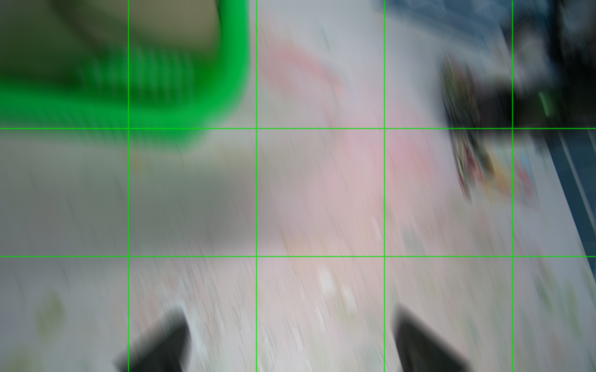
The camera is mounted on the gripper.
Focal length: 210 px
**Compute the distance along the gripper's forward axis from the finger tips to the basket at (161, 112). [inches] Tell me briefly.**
Still 3.1in.

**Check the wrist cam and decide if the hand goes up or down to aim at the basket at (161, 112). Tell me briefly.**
Shift up, then it points at the basket at (161, 112).

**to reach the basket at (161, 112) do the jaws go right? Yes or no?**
No.

